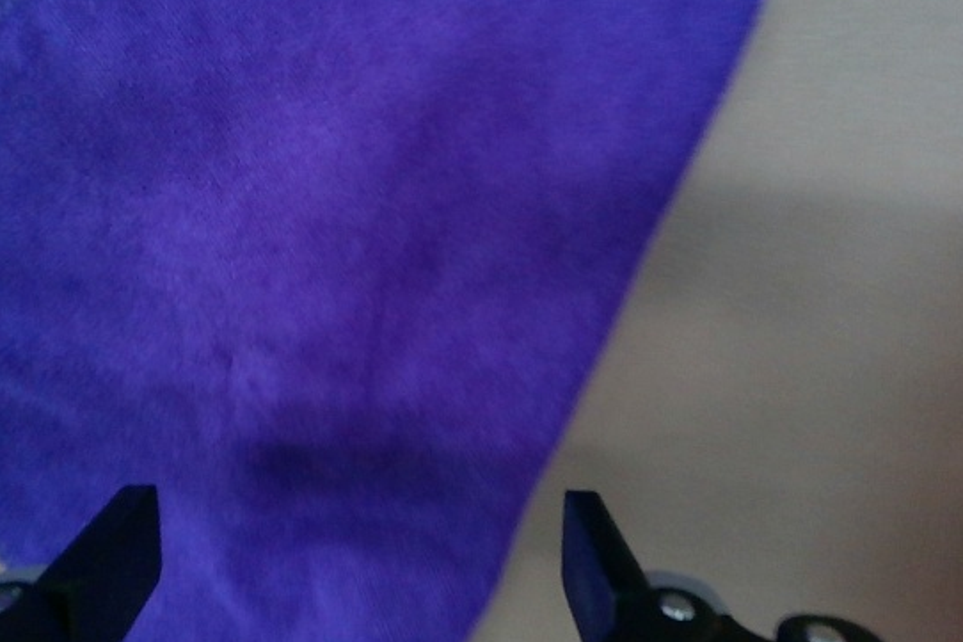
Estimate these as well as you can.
Only counting the approach direction, the cloth seen at (x=260, y=216) is forward of the fingertip plane by twenty-two millimetres.
I need to move sideways to line up with the cloth seen at (x=260, y=216), and the move is twenty-eight millimetres left.
